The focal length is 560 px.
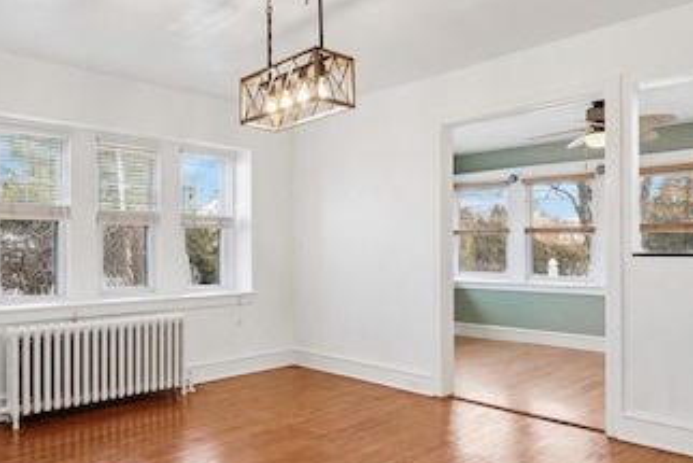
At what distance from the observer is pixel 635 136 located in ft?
12.2

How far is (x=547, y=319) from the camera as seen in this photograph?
7.44 metres

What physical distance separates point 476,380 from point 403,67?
303cm

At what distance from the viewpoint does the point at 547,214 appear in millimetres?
7631

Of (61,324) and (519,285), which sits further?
(519,285)

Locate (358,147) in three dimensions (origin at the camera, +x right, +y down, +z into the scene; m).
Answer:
(0.12, -0.83, 5.56)

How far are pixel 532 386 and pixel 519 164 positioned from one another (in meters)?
3.66

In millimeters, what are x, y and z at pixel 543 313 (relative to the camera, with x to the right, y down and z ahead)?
(2664, 1119, 7495)

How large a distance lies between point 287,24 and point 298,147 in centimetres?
248

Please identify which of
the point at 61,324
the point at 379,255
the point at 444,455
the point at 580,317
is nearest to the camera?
the point at 444,455

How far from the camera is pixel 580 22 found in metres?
3.75

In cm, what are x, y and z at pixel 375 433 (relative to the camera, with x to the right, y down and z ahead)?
(20, 141, 381)

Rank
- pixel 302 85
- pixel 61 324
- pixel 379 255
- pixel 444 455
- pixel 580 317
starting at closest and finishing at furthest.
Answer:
pixel 302 85 < pixel 444 455 < pixel 61 324 < pixel 379 255 < pixel 580 317

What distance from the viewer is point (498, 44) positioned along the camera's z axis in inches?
164

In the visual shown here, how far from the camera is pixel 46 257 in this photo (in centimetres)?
462

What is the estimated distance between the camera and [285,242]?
6.15 meters

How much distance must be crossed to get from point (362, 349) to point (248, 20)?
3.20 meters

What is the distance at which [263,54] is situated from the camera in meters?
4.37

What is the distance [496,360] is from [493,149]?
321 centimetres

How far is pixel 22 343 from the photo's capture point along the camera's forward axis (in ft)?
13.2

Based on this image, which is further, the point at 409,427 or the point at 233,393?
the point at 233,393

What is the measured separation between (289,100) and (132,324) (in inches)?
105
